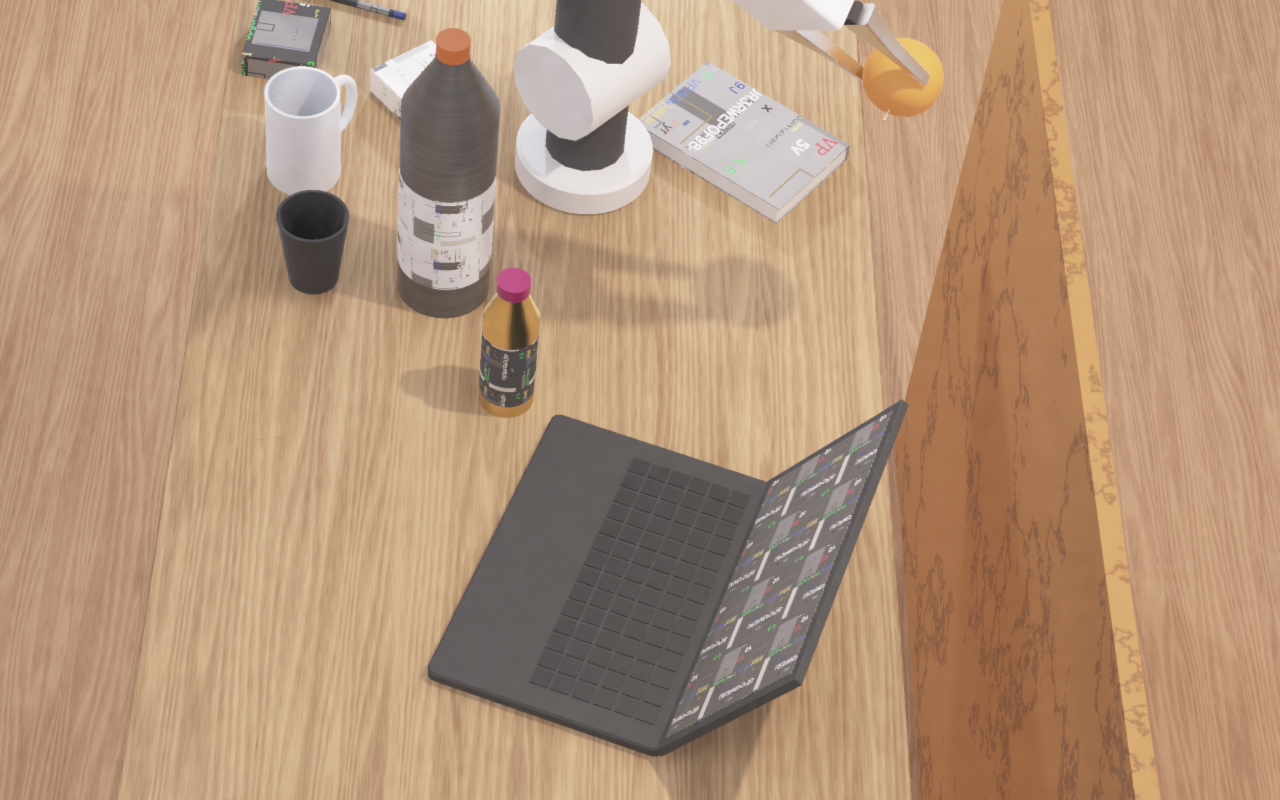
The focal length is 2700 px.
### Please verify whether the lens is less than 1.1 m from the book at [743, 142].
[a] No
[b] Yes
a

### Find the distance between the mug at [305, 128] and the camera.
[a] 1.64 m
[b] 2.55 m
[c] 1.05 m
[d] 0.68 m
b

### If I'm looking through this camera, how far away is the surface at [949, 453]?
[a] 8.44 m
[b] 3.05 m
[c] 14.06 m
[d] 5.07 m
b

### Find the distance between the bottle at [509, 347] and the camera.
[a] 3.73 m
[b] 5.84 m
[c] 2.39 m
c

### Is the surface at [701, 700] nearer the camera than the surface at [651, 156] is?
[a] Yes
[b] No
a

